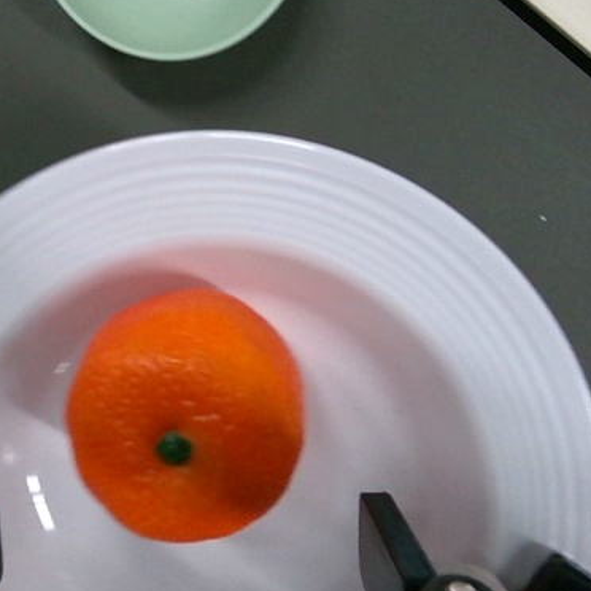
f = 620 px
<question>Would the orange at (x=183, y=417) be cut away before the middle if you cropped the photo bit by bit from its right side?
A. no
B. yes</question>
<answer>A</answer>
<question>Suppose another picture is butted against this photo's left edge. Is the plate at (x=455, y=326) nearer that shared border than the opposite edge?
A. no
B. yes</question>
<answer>A</answer>
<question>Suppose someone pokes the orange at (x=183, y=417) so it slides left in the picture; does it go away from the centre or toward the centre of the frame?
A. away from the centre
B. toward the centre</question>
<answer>A</answer>
